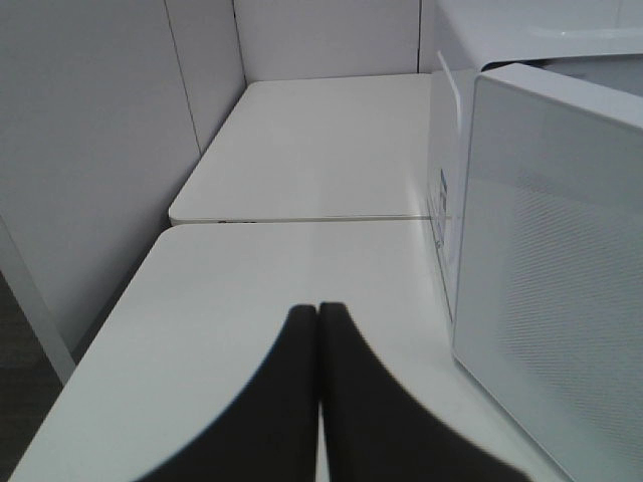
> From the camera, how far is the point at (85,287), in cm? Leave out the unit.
52.4
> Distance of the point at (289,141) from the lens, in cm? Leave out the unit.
83.7
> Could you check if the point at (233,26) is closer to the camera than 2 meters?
yes
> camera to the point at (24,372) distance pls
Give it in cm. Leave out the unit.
140.2
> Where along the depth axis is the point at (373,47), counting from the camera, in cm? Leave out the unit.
105.1
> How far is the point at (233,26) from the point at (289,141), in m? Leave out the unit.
0.358
